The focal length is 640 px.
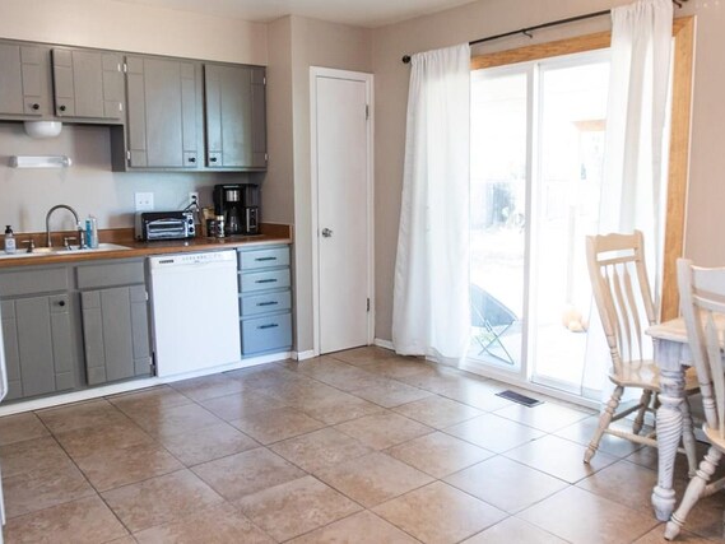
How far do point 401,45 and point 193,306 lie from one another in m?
2.50

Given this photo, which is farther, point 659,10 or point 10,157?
point 10,157

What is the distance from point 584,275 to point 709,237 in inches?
32.2

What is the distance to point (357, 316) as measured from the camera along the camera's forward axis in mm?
5274

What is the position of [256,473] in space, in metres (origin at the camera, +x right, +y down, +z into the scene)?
(-0.50, 0.96, 3.04)

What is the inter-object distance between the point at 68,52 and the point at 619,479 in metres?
4.01

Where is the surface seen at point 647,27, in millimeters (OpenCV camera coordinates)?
(1457, -1249, 3252)

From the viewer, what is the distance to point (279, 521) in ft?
8.57

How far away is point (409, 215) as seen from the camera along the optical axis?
4780 millimetres

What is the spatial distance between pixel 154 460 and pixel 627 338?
2.42 metres

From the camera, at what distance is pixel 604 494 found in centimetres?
278

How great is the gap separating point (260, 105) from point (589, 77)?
244 centimetres

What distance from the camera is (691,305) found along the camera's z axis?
2.29 m

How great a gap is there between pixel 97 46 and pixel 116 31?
0.18 meters

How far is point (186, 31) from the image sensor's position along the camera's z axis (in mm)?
4573

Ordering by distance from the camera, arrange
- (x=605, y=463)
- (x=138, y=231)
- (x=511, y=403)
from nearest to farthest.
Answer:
(x=605, y=463)
(x=511, y=403)
(x=138, y=231)

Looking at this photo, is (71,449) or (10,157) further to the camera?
(10,157)

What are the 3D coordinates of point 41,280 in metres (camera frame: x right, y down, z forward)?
(-1.91, 0.05, 3.80)

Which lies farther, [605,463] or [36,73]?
[36,73]

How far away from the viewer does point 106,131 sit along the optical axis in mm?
4525

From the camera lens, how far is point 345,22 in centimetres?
485

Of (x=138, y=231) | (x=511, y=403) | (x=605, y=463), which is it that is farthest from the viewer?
(x=138, y=231)

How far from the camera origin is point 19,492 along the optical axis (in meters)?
2.87
